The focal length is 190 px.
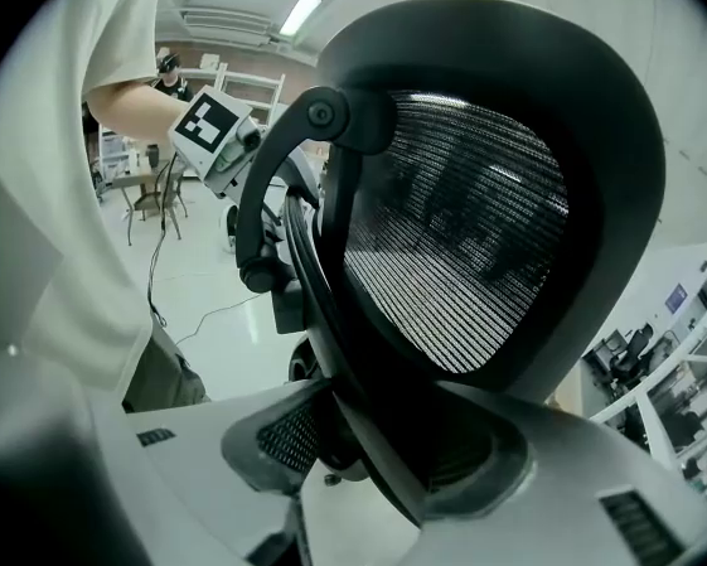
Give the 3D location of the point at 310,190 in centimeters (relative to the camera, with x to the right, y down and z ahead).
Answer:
(-6.1, -12.8, 25.1)

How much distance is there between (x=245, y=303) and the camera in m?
1.280

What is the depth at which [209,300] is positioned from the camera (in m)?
1.191

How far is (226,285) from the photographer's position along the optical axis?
4.374 ft

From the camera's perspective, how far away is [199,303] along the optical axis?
3.770 ft

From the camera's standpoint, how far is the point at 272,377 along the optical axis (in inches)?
38.69

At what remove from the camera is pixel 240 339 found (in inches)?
42.38

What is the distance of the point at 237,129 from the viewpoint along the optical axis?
0.535ft

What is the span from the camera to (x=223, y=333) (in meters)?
1.065

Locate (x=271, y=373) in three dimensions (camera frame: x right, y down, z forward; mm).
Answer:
(-475, 512, 995)

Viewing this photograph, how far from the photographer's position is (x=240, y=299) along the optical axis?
1.289 m
